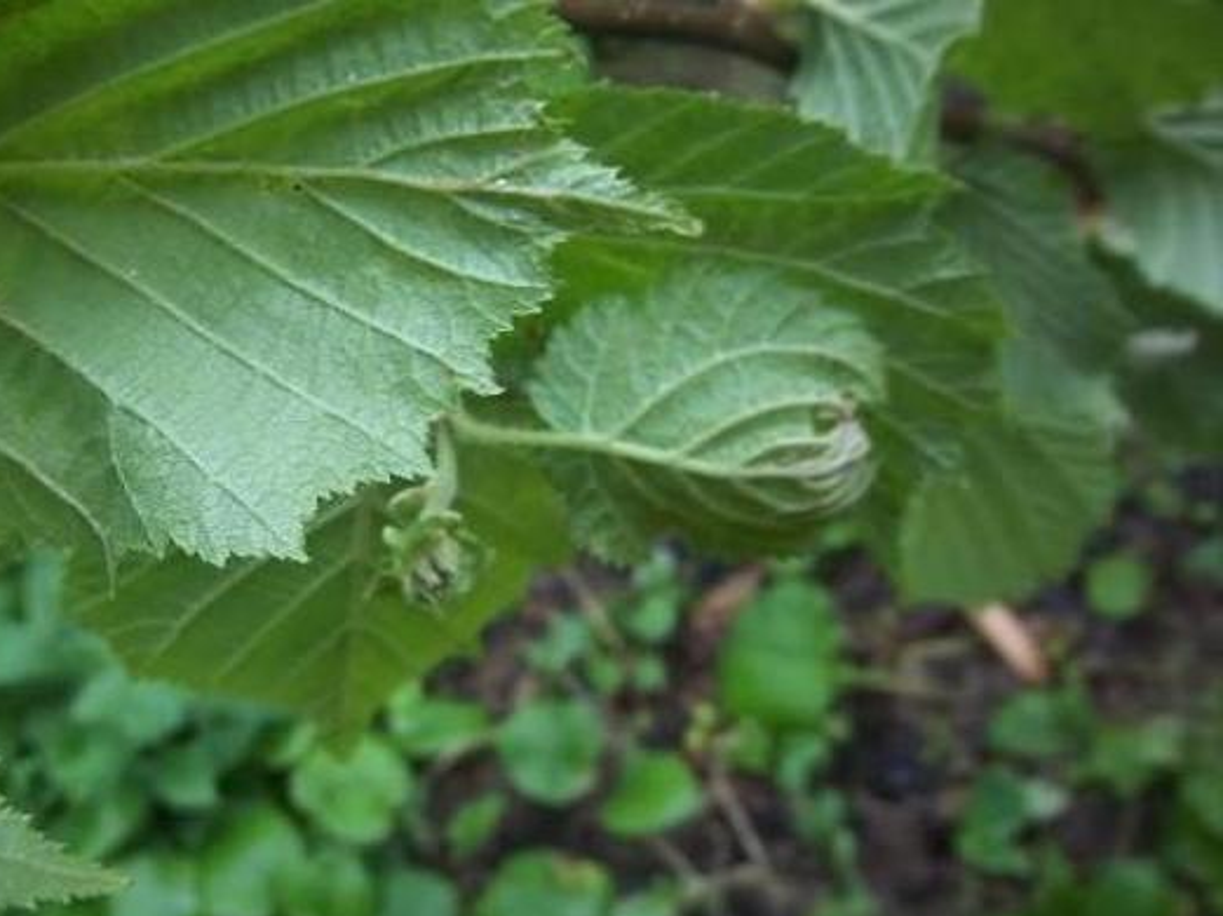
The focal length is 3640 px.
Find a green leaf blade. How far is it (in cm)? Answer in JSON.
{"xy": [712, 412], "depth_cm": 40.9}
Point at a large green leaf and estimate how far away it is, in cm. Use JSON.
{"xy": [869, 280], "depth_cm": 41.9}
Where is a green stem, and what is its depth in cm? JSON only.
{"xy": [595, 447], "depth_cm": 40.4}
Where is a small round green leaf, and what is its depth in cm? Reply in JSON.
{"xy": [550, 912], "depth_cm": 81.0}
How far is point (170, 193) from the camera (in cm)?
36.4
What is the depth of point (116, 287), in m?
0.365
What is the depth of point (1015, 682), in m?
0.888
